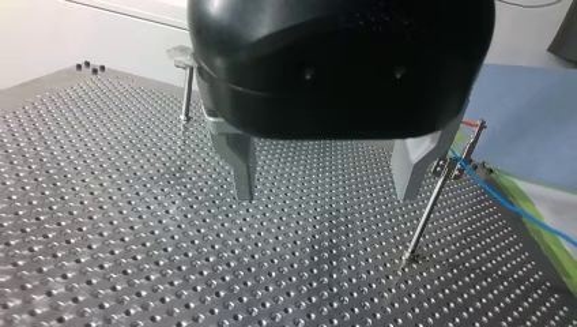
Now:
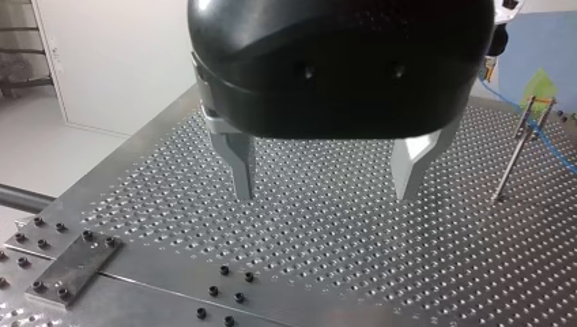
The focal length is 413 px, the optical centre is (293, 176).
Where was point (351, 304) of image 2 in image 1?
out of view
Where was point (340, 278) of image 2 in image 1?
out of view
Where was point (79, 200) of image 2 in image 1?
out of view
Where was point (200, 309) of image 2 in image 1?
out of view
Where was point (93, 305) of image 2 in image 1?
out of view
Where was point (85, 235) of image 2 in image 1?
out of view
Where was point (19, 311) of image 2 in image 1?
out of view
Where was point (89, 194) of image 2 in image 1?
out of view
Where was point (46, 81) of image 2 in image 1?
out of view
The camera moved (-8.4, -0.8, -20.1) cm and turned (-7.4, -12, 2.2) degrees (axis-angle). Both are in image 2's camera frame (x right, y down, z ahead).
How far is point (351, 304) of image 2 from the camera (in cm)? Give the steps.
In image 1: out of view, so can't triangulate
Depth by eye ≈ 45.2 cm
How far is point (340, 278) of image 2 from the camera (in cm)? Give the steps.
In image 1: out of view, so can't triangulate
Depth by eye ≈ 48.1 cm
